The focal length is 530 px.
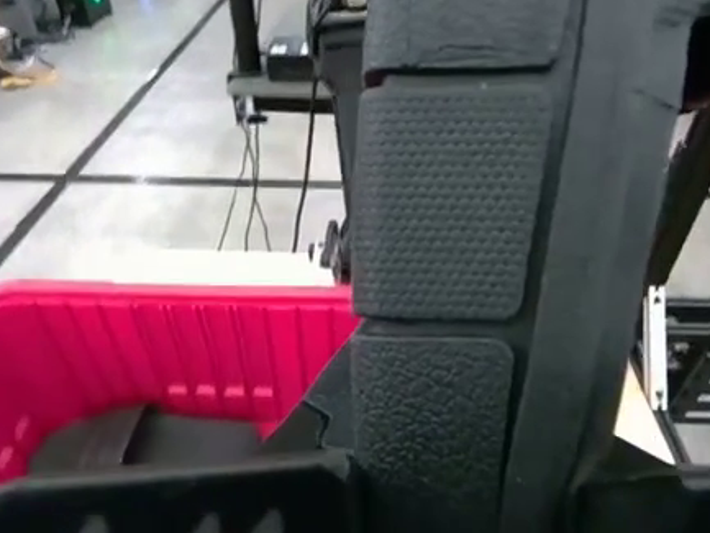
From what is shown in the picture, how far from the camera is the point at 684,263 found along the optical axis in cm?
215.3

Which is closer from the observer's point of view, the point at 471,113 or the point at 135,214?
the point at 471,113

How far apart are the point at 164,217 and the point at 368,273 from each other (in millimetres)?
2529

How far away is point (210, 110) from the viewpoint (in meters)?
3.242

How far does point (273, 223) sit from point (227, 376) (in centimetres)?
185.7

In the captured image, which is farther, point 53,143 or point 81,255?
point 53,143

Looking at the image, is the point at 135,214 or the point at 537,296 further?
the point at 135,214

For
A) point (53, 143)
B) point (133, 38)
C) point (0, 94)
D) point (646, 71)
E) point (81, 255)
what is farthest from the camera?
point (133, 38)

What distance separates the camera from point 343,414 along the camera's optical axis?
7.1 centimetres

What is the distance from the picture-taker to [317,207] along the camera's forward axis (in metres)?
2.487

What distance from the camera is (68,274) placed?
2.145 metres

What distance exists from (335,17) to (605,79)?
0.560 meters

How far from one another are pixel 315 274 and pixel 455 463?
2.477 ft

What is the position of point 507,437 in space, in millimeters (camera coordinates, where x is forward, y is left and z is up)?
(61, -18, -20)

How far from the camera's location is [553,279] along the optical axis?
0.060 metres

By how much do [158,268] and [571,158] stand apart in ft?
2.761

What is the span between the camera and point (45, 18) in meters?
4.251

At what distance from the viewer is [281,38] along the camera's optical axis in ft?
3.554

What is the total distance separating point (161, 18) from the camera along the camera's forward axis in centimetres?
456.6

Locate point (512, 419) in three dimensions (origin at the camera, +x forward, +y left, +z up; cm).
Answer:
(6.0, -1.8, -1.8)

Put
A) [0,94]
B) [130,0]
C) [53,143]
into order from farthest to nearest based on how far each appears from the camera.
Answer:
[130,0], [0,94], [53,143]

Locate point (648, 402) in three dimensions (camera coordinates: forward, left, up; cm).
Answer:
(65.4, -37.0, -17.1)

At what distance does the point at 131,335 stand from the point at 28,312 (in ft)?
0.323
